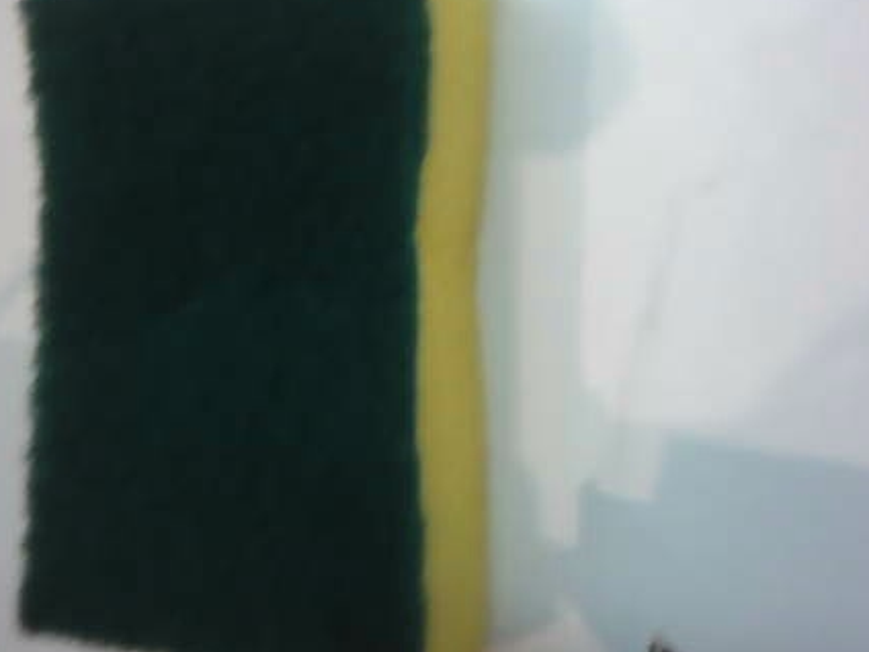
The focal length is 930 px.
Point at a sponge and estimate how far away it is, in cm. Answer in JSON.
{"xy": [259, 404], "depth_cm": 13.9}
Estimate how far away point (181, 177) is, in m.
0.146
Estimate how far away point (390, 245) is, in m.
0.130
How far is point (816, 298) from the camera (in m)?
0.130
